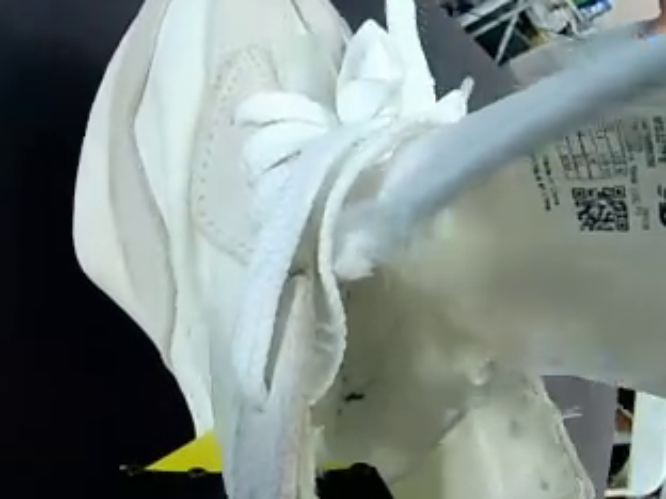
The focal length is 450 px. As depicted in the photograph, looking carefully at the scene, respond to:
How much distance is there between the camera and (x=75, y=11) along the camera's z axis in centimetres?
19.3

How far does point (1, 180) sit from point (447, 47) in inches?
17.26

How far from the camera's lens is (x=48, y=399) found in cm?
15.4

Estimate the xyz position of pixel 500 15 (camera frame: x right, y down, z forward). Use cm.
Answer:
(81.1, -104.8, 177.8)

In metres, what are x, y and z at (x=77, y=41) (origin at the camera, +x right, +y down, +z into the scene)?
(-0.129, -0.112, 0.192)

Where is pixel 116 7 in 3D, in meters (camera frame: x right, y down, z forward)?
(-0.118, -0.141, 0.209)

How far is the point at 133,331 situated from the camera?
0.186 metres

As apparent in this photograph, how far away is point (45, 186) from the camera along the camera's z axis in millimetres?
171

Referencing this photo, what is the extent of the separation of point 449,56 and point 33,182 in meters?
0.418

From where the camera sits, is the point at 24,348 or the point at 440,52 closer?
the point at 24,348

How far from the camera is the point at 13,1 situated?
0.169 m

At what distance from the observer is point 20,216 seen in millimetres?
161

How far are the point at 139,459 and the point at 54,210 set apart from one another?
12.0 centimetres

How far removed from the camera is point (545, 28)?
181.1 cm

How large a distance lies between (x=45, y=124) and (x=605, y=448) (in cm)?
80.8

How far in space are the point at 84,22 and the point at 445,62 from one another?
1.156 feet

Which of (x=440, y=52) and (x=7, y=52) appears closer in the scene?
(x=7, y=52)

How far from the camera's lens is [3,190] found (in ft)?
0.515

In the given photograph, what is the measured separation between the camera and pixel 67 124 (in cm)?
18.2

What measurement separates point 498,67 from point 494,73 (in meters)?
0.029
